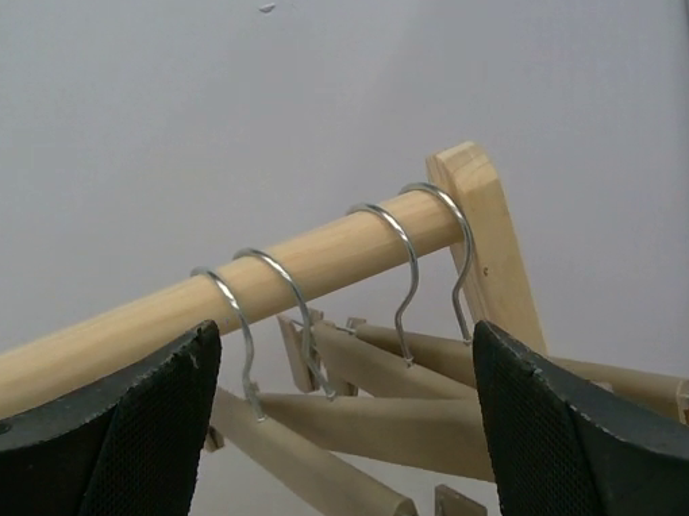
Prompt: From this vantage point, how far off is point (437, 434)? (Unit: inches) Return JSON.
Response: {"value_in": 7.6}

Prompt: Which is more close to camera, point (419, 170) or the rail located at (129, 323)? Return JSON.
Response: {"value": "rail located at (129, 323)"}

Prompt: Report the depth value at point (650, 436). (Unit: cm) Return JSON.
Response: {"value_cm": 7.2}

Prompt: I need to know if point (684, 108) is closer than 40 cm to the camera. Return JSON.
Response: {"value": false}

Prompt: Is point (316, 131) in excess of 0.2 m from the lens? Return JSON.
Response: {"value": true}

